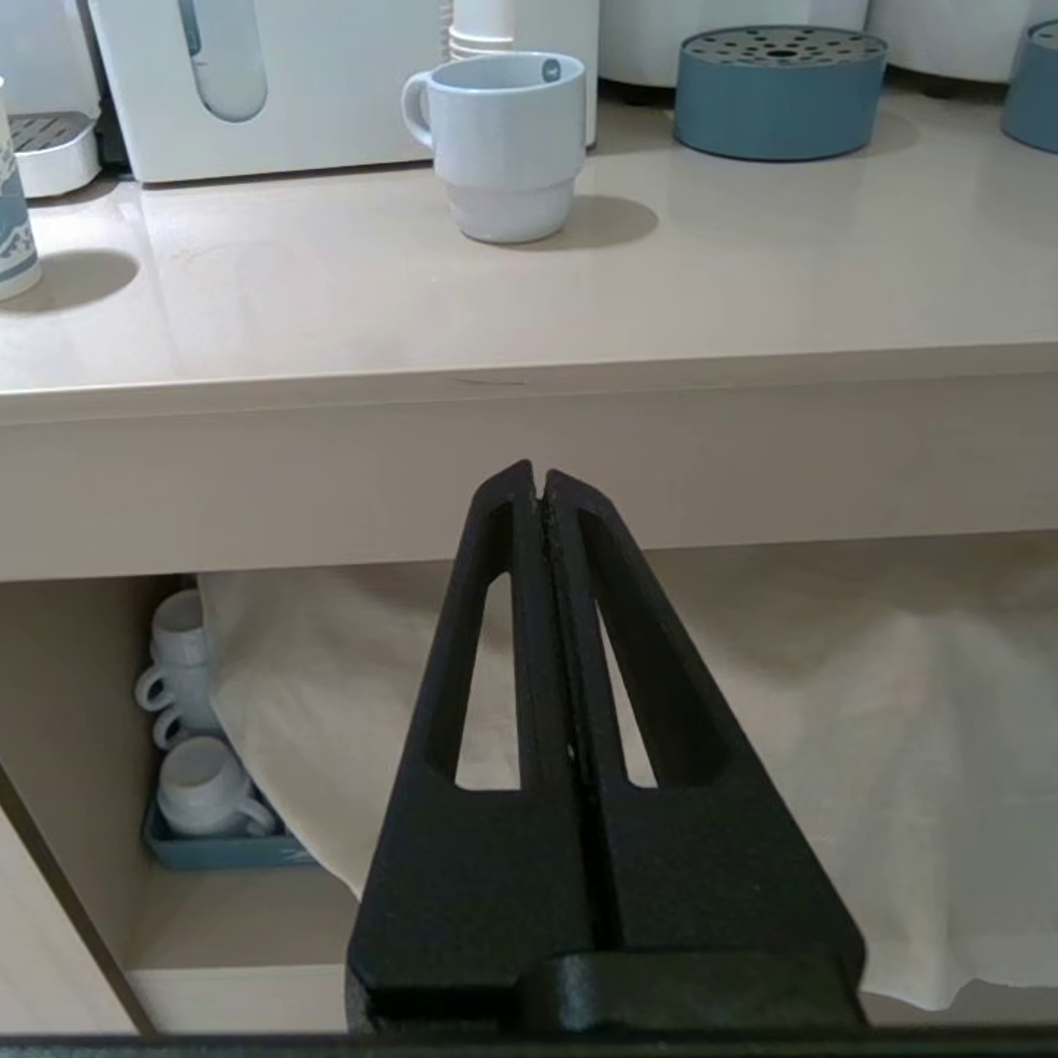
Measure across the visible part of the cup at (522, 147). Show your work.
True size ≈ 7.4 cm
Endpoints: (429, 147), (584, 147)
Apparent size = 584 - 429 = 155 px
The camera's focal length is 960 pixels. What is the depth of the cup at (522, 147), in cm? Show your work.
Depth = focal length * true size / apparent size = 960 * 7.4 / 155 = 45.8 cm
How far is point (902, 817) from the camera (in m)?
0.675
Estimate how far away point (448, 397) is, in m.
0.391
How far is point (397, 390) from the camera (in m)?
0.388
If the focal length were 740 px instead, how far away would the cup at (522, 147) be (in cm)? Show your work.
Depth = focal length * true size / apparent size = 740 * 7.4 / 155 = 35.3 cm
